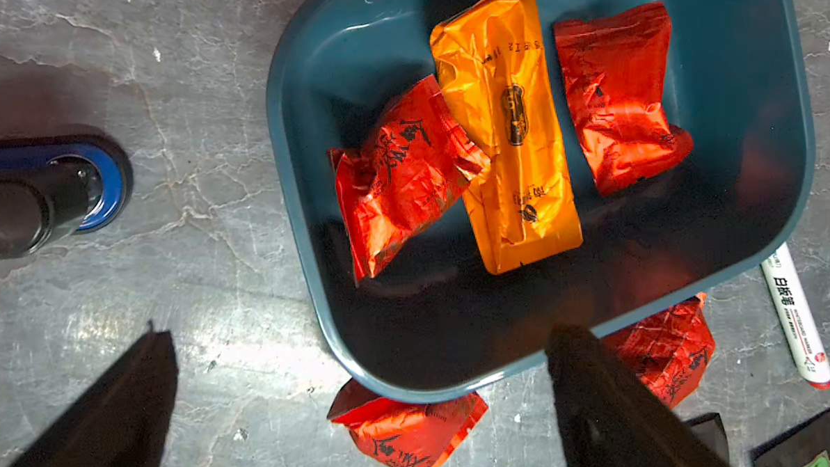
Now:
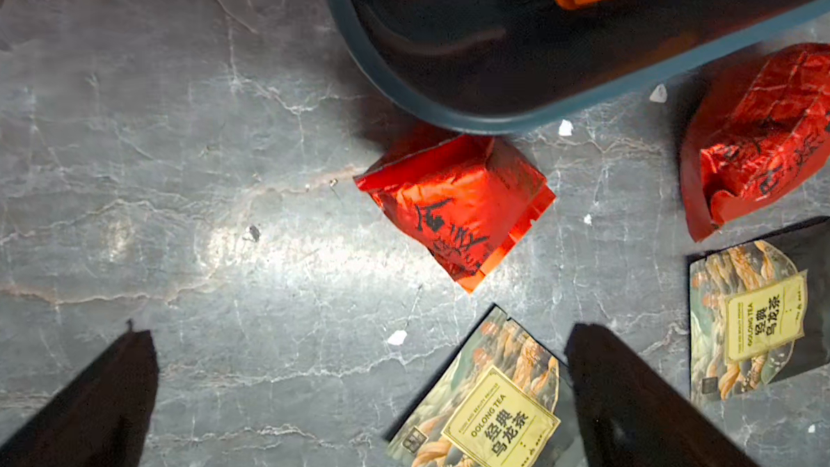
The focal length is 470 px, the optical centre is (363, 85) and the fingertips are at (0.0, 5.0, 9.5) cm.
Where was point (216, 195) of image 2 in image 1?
[215, 402]
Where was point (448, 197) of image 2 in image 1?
[397, 434]
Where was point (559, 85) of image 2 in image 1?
[478, 359]
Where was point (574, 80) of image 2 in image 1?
[496, 348]
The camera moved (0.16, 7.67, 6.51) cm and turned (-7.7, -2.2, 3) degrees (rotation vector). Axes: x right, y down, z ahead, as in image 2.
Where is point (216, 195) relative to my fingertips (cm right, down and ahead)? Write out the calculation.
Same point in image 1: (215, 402)
Lens distortion: small, but non-square pixels can throw off triangulation
Depth ≈ 18.8 cm
Right of the camera ≈ -5.9 cm
Down from the camera ≈ 4.1 cm
Offset = (right, down, depth) - fingertips = (-5.9, 4.1, 18.8) - (0.0, 5.0, 9.5) = (-5.9, -0.9, 9.3) cm
If I closed now, would that point be between the fingertips? no
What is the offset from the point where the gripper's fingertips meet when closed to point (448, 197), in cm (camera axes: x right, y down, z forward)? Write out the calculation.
Same point in image 1: (397, 434)
Lens distortion: small, but non-square pixels can throw off triangulation
Depth ≈ 15.2 cm
Right of the camera ≈ 2.7 cm
Down from the camera ≈ 3.4 cm
Offset = (right, down, depth) - fingertips = (2.7, 3.4, 15.2) - (0.0, 5.0, 9.5) = (2.7, -1.6, 5.7) cm
If I closed now, would that point be between the fingertips? no
